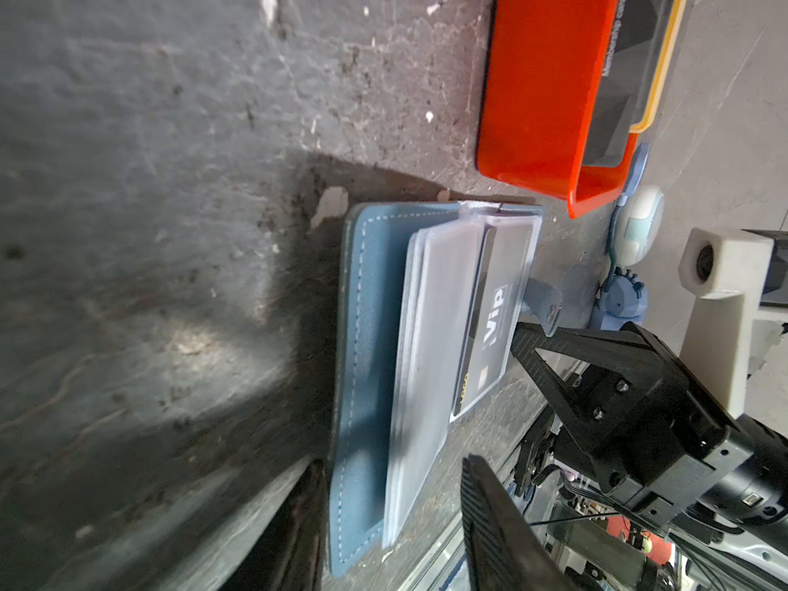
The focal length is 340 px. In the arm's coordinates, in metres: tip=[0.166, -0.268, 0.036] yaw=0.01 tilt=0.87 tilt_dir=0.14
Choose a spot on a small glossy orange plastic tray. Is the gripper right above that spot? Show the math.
Small glossy orange plastic tray: pixel (552, 36)
Where the gripper would land: (358, 455)
Error right in the picture ≈ 0.068 m
Error up in the picture ≈ 0.110 m
Picture right, in the arm's axes = (cos(yaw), sin(yaw)) = (cos(0.01), sin(0.01)) = (1.000, 0.010)
Picture up, in the arm's axes = (-sin(yaw), cos(yaw)) = (-0.010, 1.000)
Move = error right × picture right + error up × picture up = 0.068 × (1.000, 0.010) + 0.110 × (-0.010, 1.000) = (0.067, 0.111) m
Goal = tip + move = (0.166, -0.268) + (0.067, 0.111) = (0.233, -0.157) m
Distance to move = √(0.067² + 0.111²) = 0.130 m
Lined up (within 0.02 m)? 0.130 ≥ 0.02, so no
